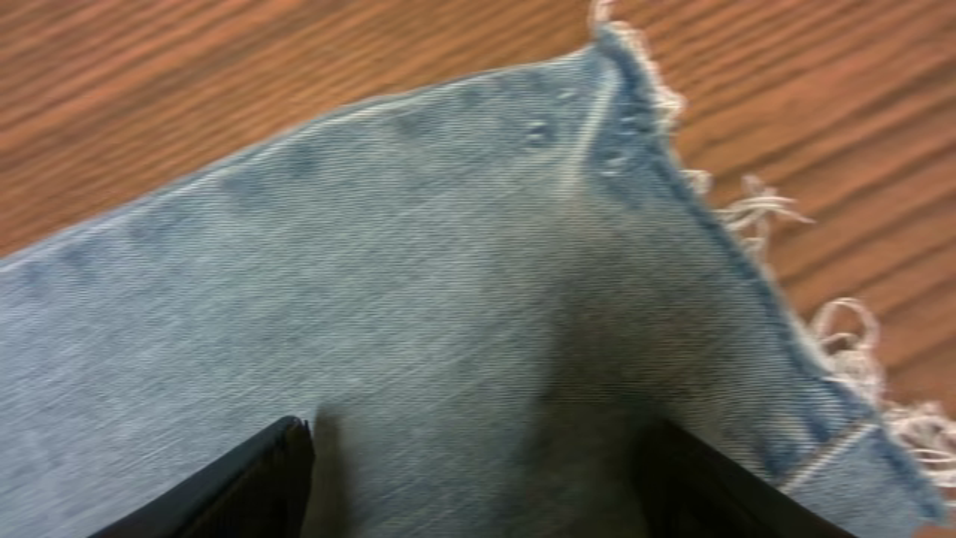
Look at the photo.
For the fingers to point straight at the denim, how much horizontal and vertical travel is needed? Reply in plain English.

The alignment correction needed for the denim in the gripper's own frame is 0.5 centimeters left and 2.4 centimeters up.

With 5 centimeters more along my pointing direction, would I still be short of the denim? Yes or no?

no

